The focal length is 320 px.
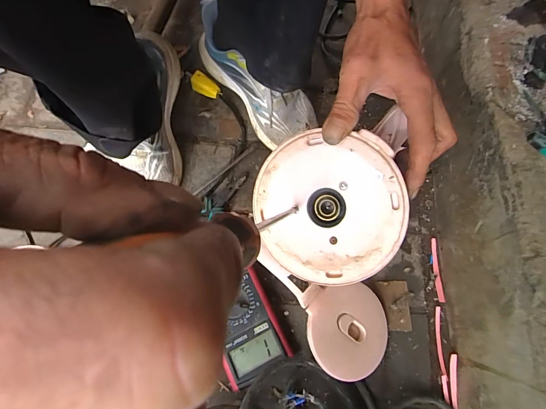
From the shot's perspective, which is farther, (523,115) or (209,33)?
(209,33)

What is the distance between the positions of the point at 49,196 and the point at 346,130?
225mm

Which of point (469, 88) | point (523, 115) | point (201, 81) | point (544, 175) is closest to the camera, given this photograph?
point (544, 175)

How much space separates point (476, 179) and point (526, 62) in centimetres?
18.6

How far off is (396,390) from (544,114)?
0.420 metres

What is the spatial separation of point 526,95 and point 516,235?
0.656 ft

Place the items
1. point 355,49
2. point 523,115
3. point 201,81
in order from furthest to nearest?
1. point 201,81
2. point 523,115
3. point 355,49

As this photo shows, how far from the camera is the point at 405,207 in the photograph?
257 millimetres

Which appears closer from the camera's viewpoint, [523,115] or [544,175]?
[544,175]

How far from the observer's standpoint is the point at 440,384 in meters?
0.433

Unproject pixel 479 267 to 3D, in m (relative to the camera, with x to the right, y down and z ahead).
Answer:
(0.269, 0.081, 0.385)

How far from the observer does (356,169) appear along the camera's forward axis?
0.273 metres

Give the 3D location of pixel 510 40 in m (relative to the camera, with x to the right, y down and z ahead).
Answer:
(0.350, -0.241, 0.432)

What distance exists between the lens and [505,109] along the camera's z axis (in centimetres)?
37.9

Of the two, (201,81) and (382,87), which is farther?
(201,81)

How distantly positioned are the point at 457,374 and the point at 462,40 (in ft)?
1.637

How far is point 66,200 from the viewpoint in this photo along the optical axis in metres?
0.076

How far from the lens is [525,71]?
1.344 feet

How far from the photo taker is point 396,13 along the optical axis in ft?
0.834

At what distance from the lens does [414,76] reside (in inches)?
9.62

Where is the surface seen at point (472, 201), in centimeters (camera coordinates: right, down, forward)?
(27.5, -0.4, 41.1)

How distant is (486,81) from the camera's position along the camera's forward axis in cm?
41.7

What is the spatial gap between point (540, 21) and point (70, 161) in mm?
610
